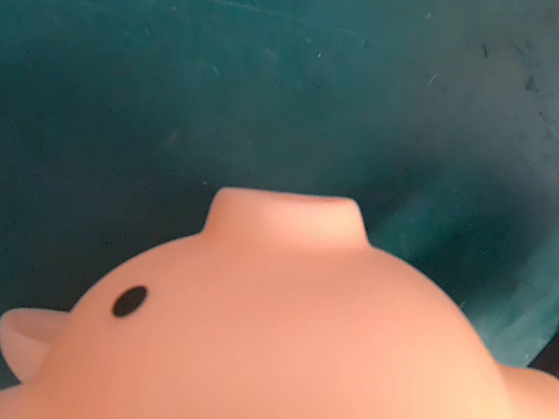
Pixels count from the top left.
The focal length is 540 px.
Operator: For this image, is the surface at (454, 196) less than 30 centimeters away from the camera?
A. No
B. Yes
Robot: B
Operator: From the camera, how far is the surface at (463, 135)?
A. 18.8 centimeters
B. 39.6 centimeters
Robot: A
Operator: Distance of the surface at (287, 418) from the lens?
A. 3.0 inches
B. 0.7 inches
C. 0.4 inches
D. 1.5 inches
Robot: A
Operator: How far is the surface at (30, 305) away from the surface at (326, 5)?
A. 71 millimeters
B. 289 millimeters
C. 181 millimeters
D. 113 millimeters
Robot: D
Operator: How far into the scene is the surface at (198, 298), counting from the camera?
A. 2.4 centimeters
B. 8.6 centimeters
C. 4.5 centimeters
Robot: B
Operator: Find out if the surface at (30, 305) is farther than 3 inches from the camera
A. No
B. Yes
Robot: B
